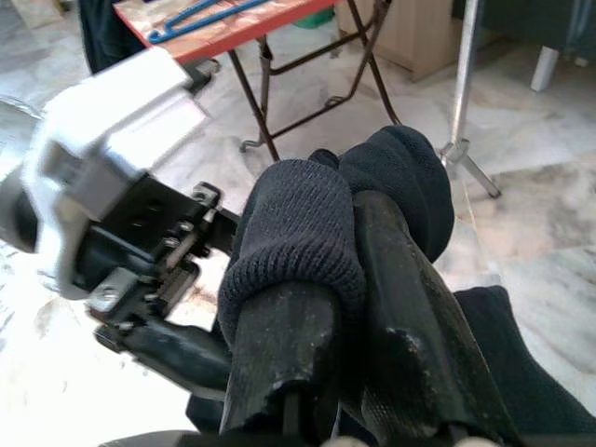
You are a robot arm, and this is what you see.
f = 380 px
Determine the additional camera distance of pixel (128,20) over pixel (223,17).
(A) 20.7 cm (B) 6.5 cm (C) 14.1 cm (D) 9.6 cm
Answer:
(D)
How far would I have to move to get from pixel (578,326) to pixel (157,336) in a straight line?
(A) 51.1 cm (B) 95.7 cm
Answer:
(B)
which is nearer, pixel (578,326) or pixel (157,336)
(A) pixel (157,336) (B) pixel (578,326)
Answer:
(A)
is the camera less than 9.5 cm away from pixel (134,233)
(A) No (B) Yes
Answer:
(A)
In terms of distance from the camera, does pixel (523,182) exceed pixel (216,374)?
(A) Yes (B) No
Answer:
(A)
Estimate, in the real 3D scene, the distance from pixel (128,20) to pixel (223,17).
(A) 36.8 cm (B) 21.2 cm (C) 7.1 cm (D) 12.2 cm
Answer:
(B)
how far pixel (134,233) from pixel (523,182)
(A) 177.9 cm (B) 428.5 cm (C) 276.1 cm (D) 114.6 cm
Answer:
(D)
